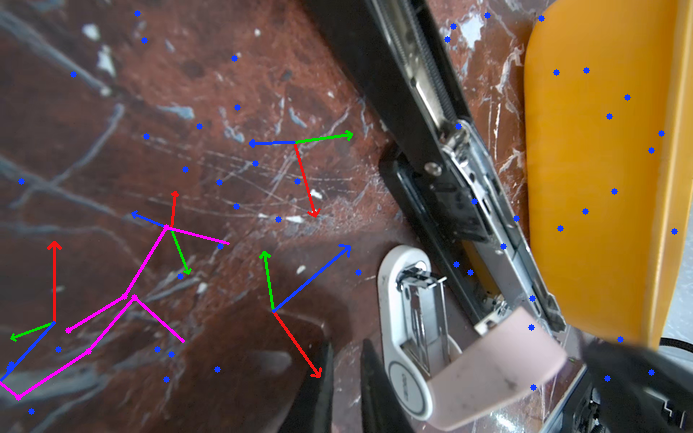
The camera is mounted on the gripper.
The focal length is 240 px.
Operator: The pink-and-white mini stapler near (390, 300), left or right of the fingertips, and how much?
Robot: 20 mm right
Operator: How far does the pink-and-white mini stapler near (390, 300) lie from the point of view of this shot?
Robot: 103 mm
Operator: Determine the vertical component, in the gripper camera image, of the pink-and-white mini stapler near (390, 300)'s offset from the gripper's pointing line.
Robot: 11 mm up
